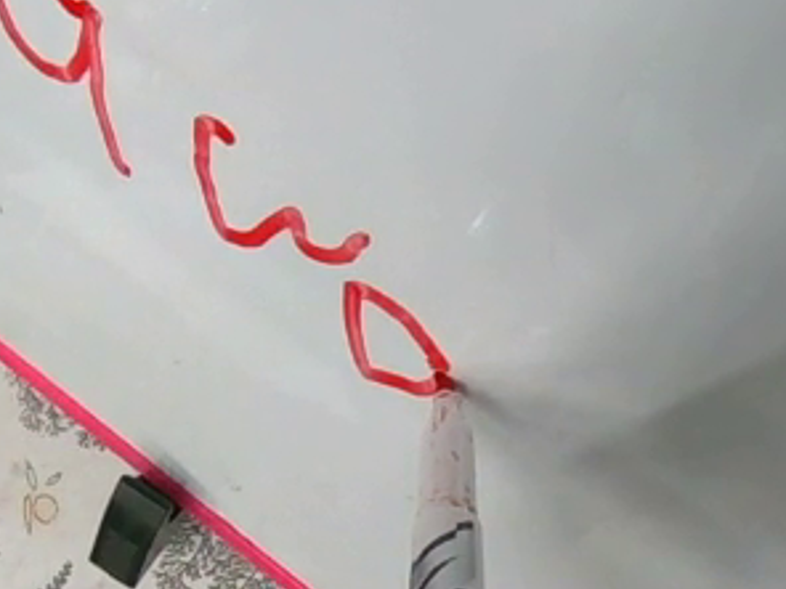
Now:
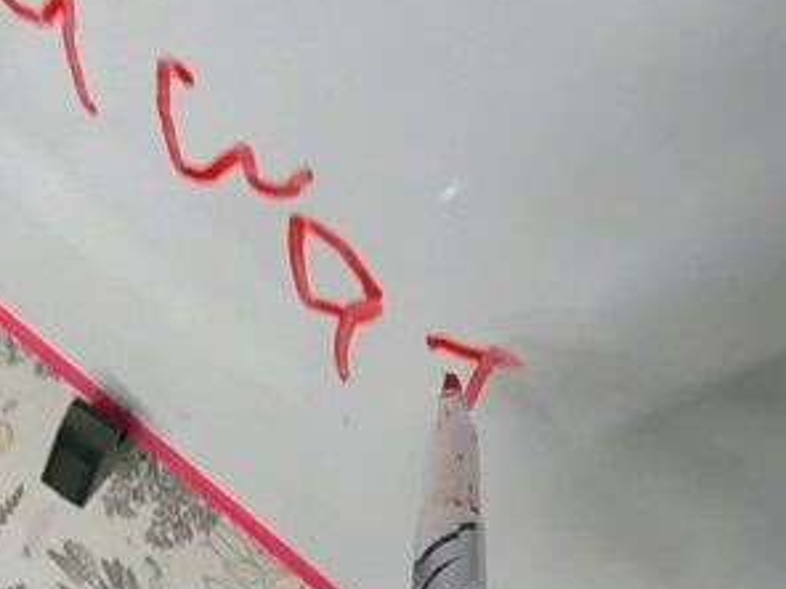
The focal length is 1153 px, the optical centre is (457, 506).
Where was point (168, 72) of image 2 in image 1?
[206, 131]
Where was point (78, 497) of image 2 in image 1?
[130, 576]
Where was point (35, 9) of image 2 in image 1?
[61, 66]
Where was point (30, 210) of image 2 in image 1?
[67, 281]
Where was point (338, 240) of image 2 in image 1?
[396, 306]
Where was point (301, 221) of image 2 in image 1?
[356, 287]
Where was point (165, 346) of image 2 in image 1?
[216, 421]
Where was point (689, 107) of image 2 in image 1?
out of view
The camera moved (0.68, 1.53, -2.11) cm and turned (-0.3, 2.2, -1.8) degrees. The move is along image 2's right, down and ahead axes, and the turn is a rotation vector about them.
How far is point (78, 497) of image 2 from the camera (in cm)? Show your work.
Same point in image 1: (130, 576)
Lens distortion: small
With the camera's turn undone = (130, 576) rotated by (0.3, -2.2, 1.8) degrees = (80, 560)
Disparity in y = 560 - 497 = 63 px
Pixels from centre = 560 - 506 = 54 px
Depth = (focal length * move down - pixels from centre * move ahead) / disparity = (1153 * 1.53 - 54 * (-2.11)) / 63 = (1764.09 - (-113.94)) / 63 = 1878.03 / 63 = 29.8 cm
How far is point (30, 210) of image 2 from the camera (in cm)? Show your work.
Same point in image 1: (67, 281)
Lens distortion: small
With the camera's turn undone = (67, 281) rotated by (0.3, -2.2, 1.8) degrees = (24, 259)
Disparity in y = 259 - 210 = 49 px
Pixels from centre = 259 - 506 = -247 px
Depth = (focal length * move down - pixels from centre * move ahead) / disparity = (1153 * 1.53 - (-247) * (-2.11)) / 49 = (1764.09 - 521.17) / 49 = 1242.92 / 49 = 25.4 cm
